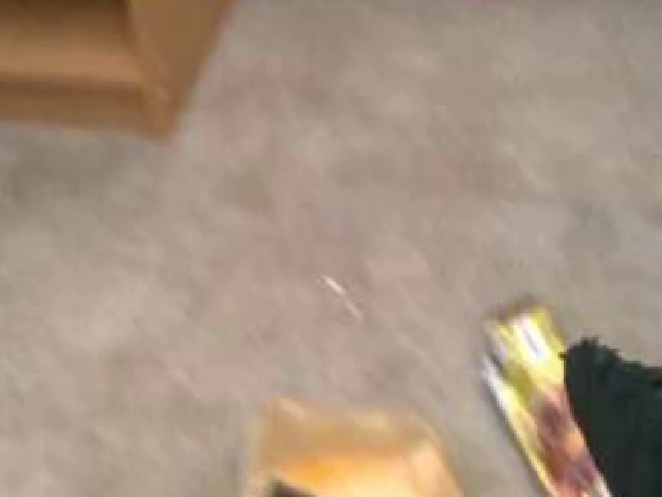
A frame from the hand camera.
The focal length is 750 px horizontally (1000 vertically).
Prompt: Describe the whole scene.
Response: A blurry, downward view shows a grey-beige carpet with a thin white sliver lying near the middle. A tan, wood-like piece of furniture stands at the top left, and a blurred orange-tan object is at the bottom. At the lower right, a glossy yellow and brown item sits beside a dark object with a ragged edge.

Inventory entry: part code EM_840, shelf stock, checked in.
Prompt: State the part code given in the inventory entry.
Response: The part code is EM_840.

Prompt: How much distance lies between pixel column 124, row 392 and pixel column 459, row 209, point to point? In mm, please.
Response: 382 mm

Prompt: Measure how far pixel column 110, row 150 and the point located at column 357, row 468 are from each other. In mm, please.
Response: 518 mm

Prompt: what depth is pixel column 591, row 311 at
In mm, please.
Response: 737 mm

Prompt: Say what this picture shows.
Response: It is a blurry view of a grey-beige carpeted floor with a small white sliver near the middle and several objects around the edges.

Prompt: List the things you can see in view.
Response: Grey-beige carpet, tan furniture-like corner, small white sliver, yellow patterned item, dark fuzzy-edged object, orange-tan object.

